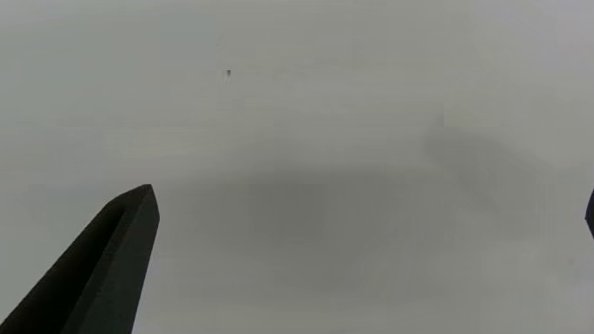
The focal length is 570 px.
estimated depth of the spot at pixel x=236, y=261 (millimetres): 245
estimated depth of the spot at pixel x=120, y=49 (millimetres): 225
estimated depth of the spot at pixel x=251, y=123 (millimetres): 228
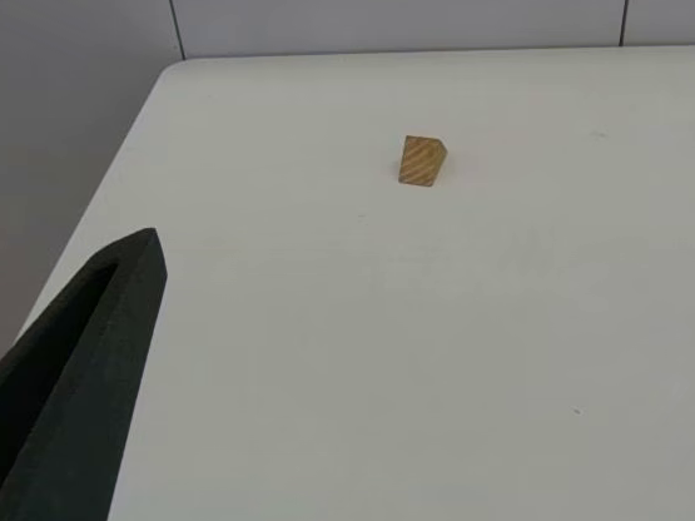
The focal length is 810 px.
estimated depth of the spot at pixel x=361, y=20 (millimetres): 728
estimated depth of the spot at pixel x=278, y=466 (millimetres): 392
estimated depth of the spot at pixel x=648, y=194 (millimetres): 540
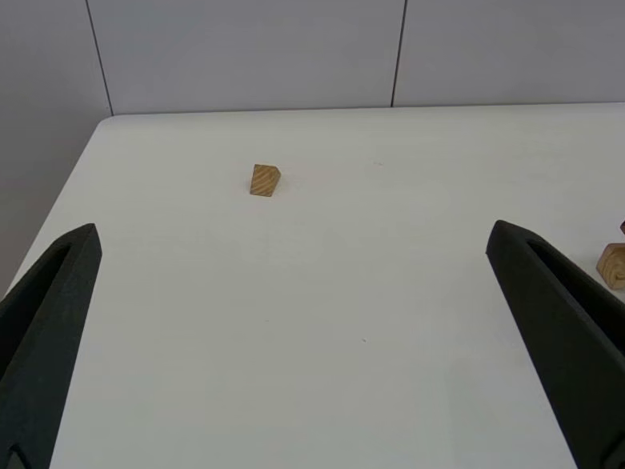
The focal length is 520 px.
estimated depth of the spot at pixel x=402, y=220 (millimetres): 542
estimated depth of the spot at pixel x=367, y=349 (millimetres): 407
estimated depth of the spot at pixel x=102, y=421 (millimetres): 343
